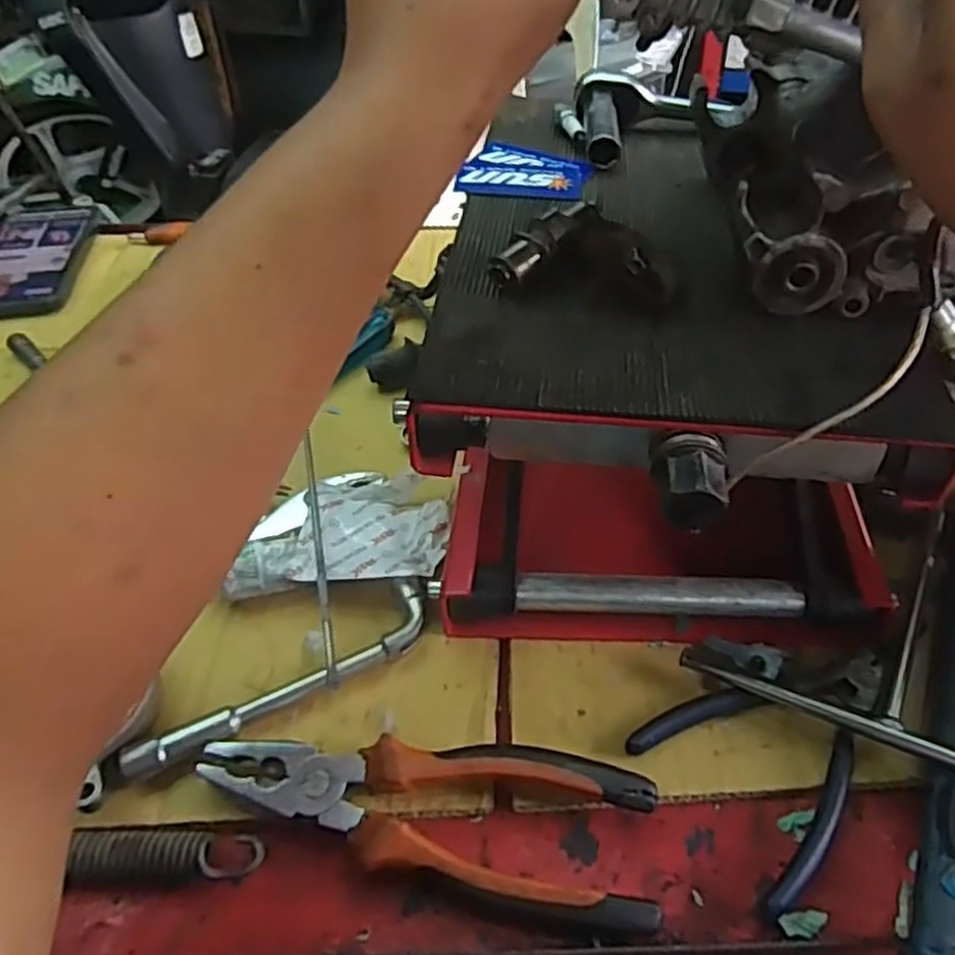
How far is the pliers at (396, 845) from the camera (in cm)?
32.7
